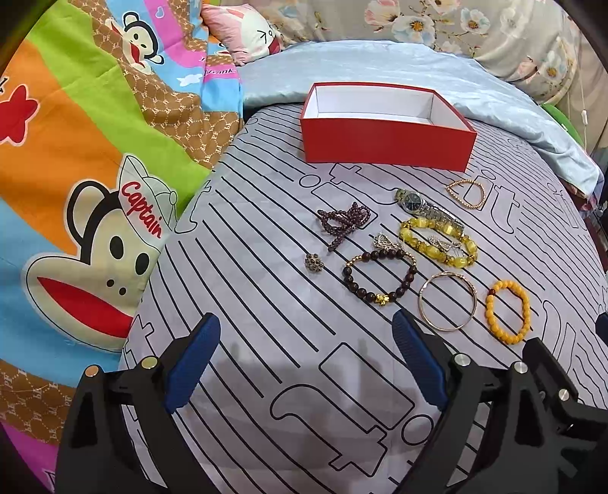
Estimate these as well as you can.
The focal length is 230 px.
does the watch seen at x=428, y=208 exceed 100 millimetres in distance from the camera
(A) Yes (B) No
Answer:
A
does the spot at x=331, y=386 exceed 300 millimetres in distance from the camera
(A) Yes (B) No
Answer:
B
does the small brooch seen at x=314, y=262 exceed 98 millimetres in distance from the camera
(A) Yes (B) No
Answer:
A
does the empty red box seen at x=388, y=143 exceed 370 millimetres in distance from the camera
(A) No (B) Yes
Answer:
A
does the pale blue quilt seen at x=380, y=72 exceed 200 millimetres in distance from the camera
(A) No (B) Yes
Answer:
B
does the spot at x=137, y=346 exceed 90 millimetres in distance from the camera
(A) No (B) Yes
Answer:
B
